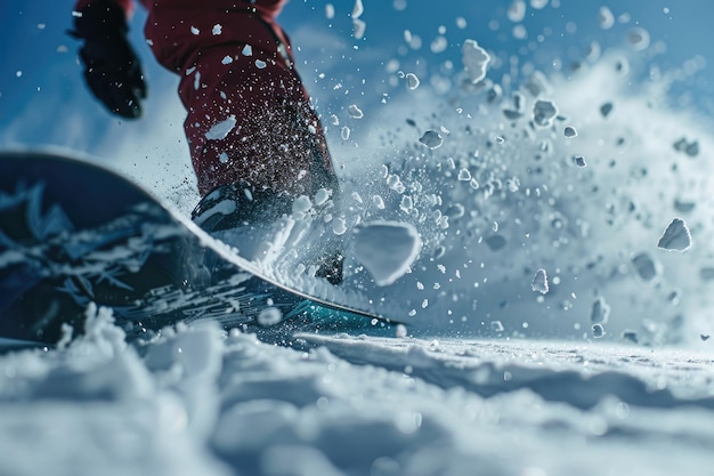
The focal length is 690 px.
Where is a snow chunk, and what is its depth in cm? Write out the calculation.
Location: (387, 249)
Endpoints: (355, 256), (420, 242)
Apparent span = √((420 − 355)² + (256 − 242)²) = 66 px
Real span ≈ 8.5 cm
Depth = focal length × real span / apparent span = 690 × 8.5 / 66 = 88.9 cm
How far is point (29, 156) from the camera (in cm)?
66.1
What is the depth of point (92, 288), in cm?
73.2
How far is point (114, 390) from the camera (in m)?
0.497
